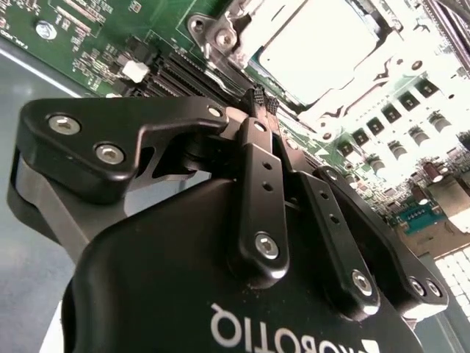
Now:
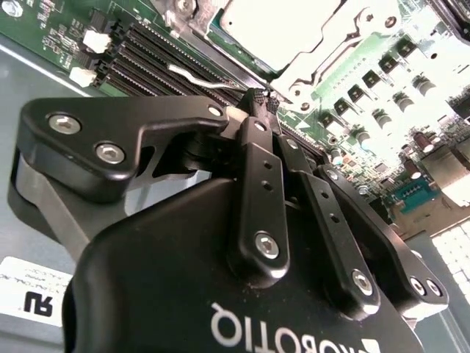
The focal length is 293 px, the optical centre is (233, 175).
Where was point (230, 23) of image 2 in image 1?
[268, 59]
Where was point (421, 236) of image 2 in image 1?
[424, 257]
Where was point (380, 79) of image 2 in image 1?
[400, 115]
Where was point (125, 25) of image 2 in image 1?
[166, 56]
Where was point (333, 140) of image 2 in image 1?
[349, 166]
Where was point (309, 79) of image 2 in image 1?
[335, 112]
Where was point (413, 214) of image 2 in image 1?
[416, 236]
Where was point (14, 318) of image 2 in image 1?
out of view
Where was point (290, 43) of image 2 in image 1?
[323, 80]
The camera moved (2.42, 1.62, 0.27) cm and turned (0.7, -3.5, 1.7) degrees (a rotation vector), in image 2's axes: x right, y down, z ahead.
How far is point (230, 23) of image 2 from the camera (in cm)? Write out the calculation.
Same point in image 1: (268, 59)
Lens distortion: small
Corrected for the turn = (268, 59) rotated by (-0.7, 3.5, -1.7) degrees = (283, 61)
Disparity in x = 283 - 230 = 53 px
Pixels from centre = 283 - 233 = 50 px
Depth = (focal length * move right - pixels from centre * move ahead) / disparity = (293 * 2.42 - 50 * 0.27) / 53 = (709.06 - 13.5) / 53 = 695.56 / 53 = 13.1 cm
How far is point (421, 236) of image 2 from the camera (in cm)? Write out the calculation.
Same point in image 1: (424, 257)
Lens distortion: small
Corrected for the turn = (424, 257) rotated by (-0.7, 3.5, -1.7) degrees = (454, 258)
Disparity in x = 454 - 421 = 33 px
Pixels from centre = 454 - 233 = 221 px
Depth = (focal length * move right - pixels from centre * move ahead) / disparity = (293 * 2.42 - 221 * 0.27) / 33 = (709.06 - 59.67) / 33 = 649.39 / 33 = 19.7 cm
